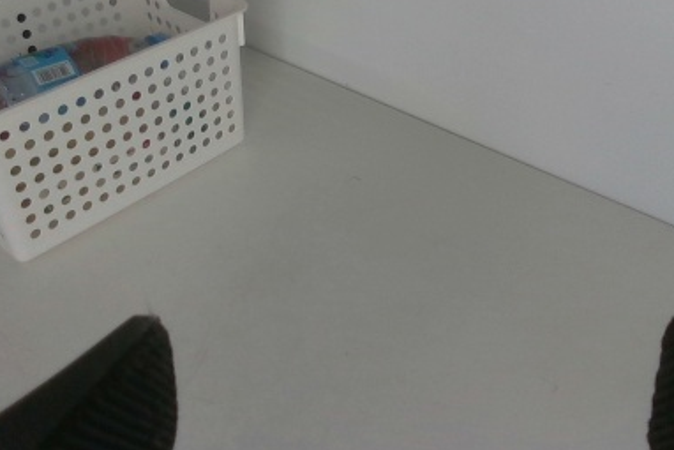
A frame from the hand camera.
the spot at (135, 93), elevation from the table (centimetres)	10.8
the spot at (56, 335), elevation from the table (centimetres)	0.0
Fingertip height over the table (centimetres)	34.2
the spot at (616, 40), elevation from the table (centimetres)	15.1
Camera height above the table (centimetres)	43.8
